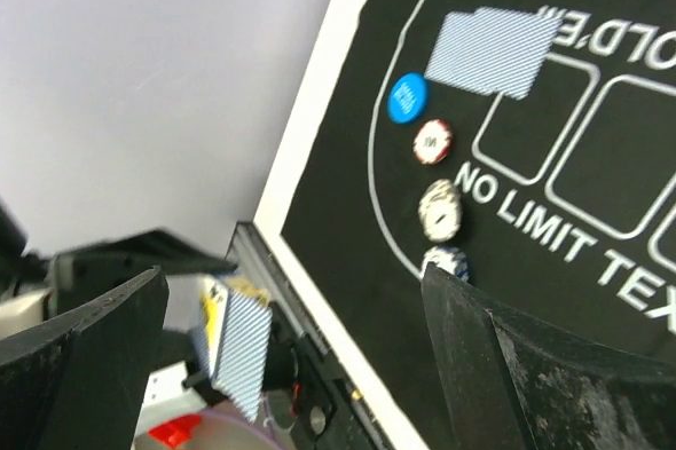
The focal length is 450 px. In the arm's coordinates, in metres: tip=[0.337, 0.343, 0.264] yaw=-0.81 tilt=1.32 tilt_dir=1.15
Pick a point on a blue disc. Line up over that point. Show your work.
Blue disc: at (409, 94)
Spot straight below the gripper: (630, 295)
Gap right in the picture ≈ -0.165 m
Gap up in the picture ≈ 0.215 m
Picture right, in the arm's axes = (cos(yaw), sin(yaw)) = (cos(-0.81), sin(-0.81)) = (0.689, -0.724)
Picture up, in the arm's axes = (-sin(yaw), cos(yaw)) = (0.724, 0.689)
Move = gap right × picture right + gap up × picture up = -0.165 × (0.689, -0.724) + 0.215 × (0.724, 0.689) = (0.042, 0.268) m
Target = tip + move = (0.337, 0.343) + (0.042, 0.268) = (0.379, 0.611) m
Length of the move = √(0.042² + 0.268²) = 0.271 m
Already lined up (within 0.02 m)? 0.271 ≥ 0.02, so no
